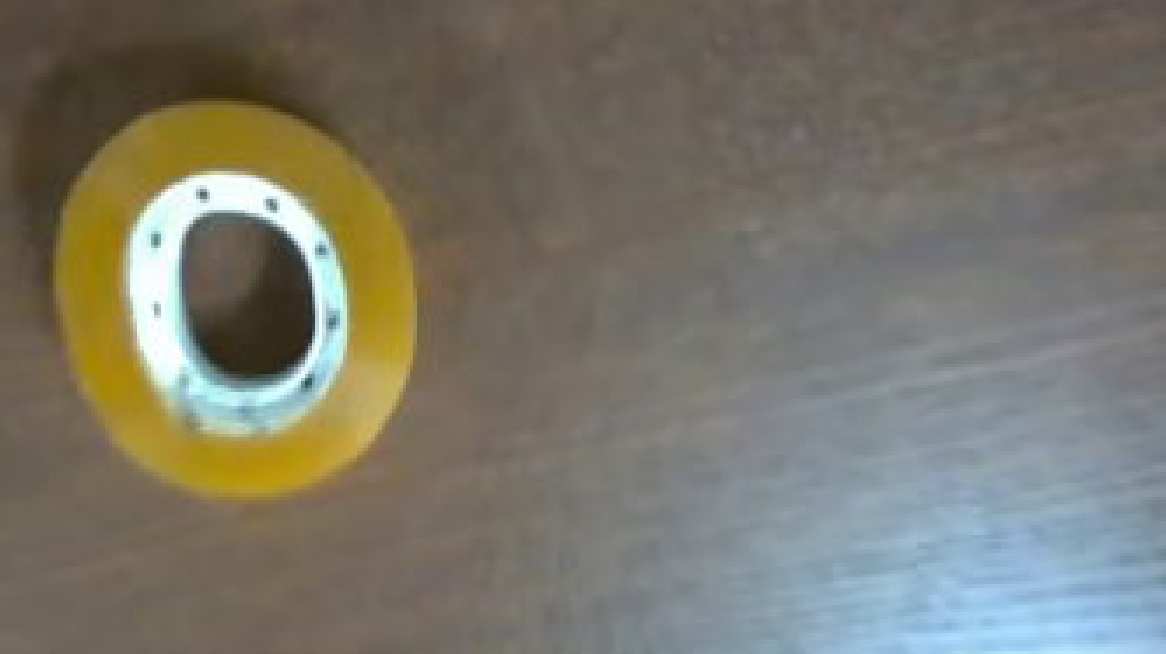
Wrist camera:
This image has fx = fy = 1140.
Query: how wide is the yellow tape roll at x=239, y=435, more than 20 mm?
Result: Yep.
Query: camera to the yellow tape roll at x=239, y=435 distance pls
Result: 6.6 in.
